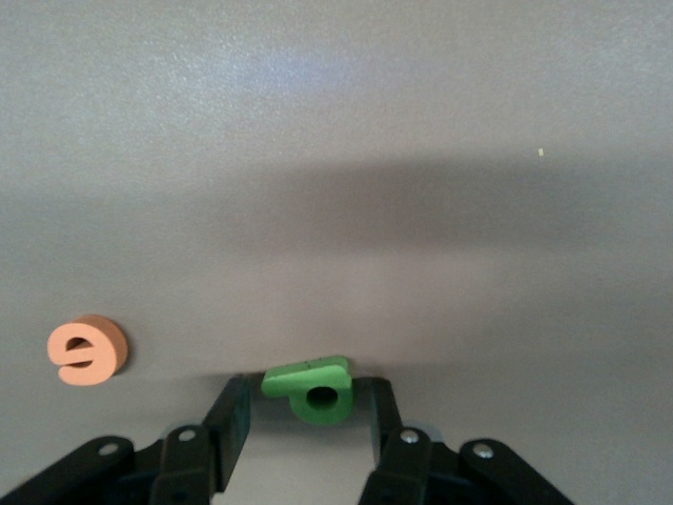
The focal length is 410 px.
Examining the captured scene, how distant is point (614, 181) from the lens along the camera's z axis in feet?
0.440

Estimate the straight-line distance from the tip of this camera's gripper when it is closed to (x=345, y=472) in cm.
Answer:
3.4

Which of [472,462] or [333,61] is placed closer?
[472,462]

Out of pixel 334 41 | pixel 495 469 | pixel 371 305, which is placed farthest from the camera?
pixel 371 305

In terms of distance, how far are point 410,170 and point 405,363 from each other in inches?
2.81

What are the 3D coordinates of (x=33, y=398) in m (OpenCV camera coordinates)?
(-0.124, 0.058, 0.163)

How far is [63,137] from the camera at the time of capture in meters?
0.136

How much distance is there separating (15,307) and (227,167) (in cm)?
10.0

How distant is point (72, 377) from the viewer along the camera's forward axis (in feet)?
0.493

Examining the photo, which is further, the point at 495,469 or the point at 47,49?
the point at 47,49

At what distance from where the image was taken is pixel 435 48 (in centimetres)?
12.6

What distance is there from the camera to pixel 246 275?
14.7 cm

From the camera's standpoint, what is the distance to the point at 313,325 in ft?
0.495

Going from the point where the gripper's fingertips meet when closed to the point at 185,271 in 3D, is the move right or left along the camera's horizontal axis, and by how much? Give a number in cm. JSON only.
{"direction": "left", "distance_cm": 4.5}

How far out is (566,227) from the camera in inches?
5.46

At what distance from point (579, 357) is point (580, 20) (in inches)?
4.50

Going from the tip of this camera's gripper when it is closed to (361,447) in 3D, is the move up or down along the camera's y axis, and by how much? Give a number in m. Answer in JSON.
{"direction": "down", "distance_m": 0.019}

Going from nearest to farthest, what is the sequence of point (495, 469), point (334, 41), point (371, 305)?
point (495, 469) < point (334, 41) < point (371, 305)

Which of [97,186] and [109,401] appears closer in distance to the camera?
[97,186]

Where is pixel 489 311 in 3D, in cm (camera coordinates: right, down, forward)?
(5.5, 2.1, 14.7)

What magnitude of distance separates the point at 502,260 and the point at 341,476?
0.109m

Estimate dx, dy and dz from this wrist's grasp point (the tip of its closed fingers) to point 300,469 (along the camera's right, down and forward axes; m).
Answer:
(-0.005, 0.030, 0.004)

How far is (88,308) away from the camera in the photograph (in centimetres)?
15.2

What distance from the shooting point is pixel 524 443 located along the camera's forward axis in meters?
0.161

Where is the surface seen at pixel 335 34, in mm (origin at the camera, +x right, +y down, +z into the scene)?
(-1, -68, 126)

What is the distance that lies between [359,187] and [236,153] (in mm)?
43

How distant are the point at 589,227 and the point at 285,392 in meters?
0.122
